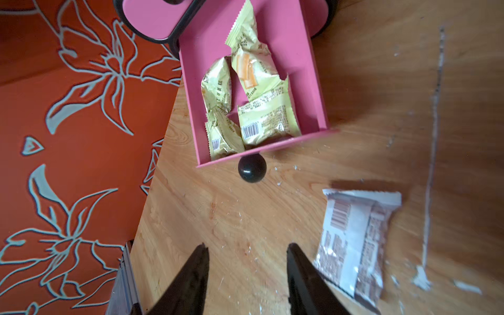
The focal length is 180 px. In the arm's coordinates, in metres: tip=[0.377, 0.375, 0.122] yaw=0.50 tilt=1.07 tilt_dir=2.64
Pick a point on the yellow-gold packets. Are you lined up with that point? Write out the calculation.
Yellow-gold packets: at (253, 89)
Going straight down, the gripper lands at: (318, 244)
Error right in the picture ≈ -0.024 m
Error up in the picture ≈ 0.134 m
Picture right, in the arm's axes = (cos(yaw), sin(yaw)) = (cos(0.50), sin(0.50)) = (0.878, 0.479)
Picture up, in the arm's axes = (-sin(yaw), cos(yaw)) = (-0.479, 0.878)
Move = error right · picture right + error up · picture up = -0.024 · (0.878, 0.479) + 0.134 · (-0.479, 0.878) = (-0.085, 0.106) m
New position = tip + move = (0.377, 0.375) + (-0.085, 0.106) = (0.292, 0.481) m
Length of the move = √((-0.085)² + 0.106²) = 0.136 m
Lined up (within 0.02 m)? 0.136 ≥ 0.02, so no
